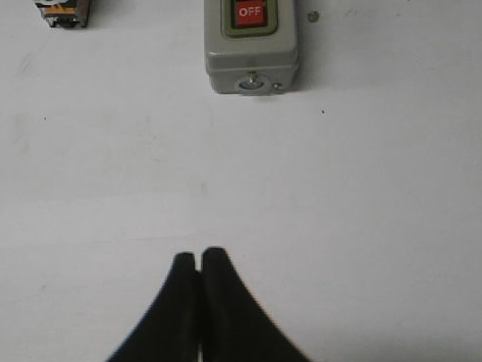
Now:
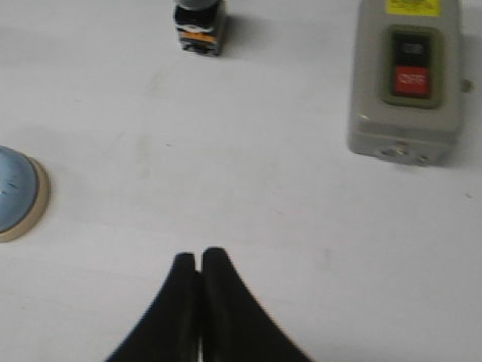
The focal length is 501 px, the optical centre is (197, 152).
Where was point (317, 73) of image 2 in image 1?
[180, 29]
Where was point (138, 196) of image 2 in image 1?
[20, 171]
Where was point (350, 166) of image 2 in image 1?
[219, 107]
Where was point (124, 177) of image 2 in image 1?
[5, 156]
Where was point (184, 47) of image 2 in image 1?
[52, 24]
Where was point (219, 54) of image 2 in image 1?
[86, 26]
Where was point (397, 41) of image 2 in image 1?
out of view
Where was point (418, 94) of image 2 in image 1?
[257, 23]
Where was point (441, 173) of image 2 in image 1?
[301, 99]
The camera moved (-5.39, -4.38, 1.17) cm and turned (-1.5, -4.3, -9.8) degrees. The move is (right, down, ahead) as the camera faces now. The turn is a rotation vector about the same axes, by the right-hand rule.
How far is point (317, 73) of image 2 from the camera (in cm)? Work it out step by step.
Match in image 1: (180, 29)
Lens distortion: small
With the camera's turn undone = (180, 29) rotated by (1.5, 4.3, 9.8) degrees = (240, 17)
Disparity in x = 240 - 317 = -77 px
Pixels from centre = 240 - 197 = 43 px
Depth = (focal length · move right - pixels from centre · move ahead) / disparity = (501 · (-5.39) - 43 · 1.17) / (-77) = (-2700.39 - 50.31) / (-77) = -2750.7 / (-77) = 35.7 cm
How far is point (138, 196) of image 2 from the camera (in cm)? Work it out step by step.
Match in image 1: (20, 171)
Lens distortion: small
With the camera's turn undone = (20, 171) rotated by (1.5, 4.3, 9.8) degrees = (62, 131)
Disparity in x = 62 - 138 = -76 px
Pixels from centre = 62 - 197 = -135 px
Depth = (focal length · move right - pixels from centre · move ahead) / disparity = (501 · (-5.39) - (-135) · 1.17) / (-76) = (-2700.39 - (-157.95)) / (-76) = -2542.44 / (-76) = 33.5 cm
